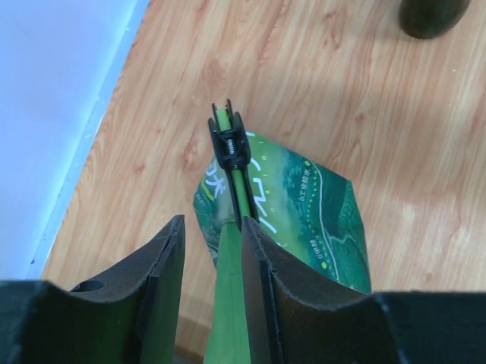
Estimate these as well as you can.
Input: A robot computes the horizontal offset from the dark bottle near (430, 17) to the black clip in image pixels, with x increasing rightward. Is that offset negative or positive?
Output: negative
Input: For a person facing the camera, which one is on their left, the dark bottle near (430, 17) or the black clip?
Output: the dark bottle
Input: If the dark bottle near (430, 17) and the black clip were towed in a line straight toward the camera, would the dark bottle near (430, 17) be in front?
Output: no
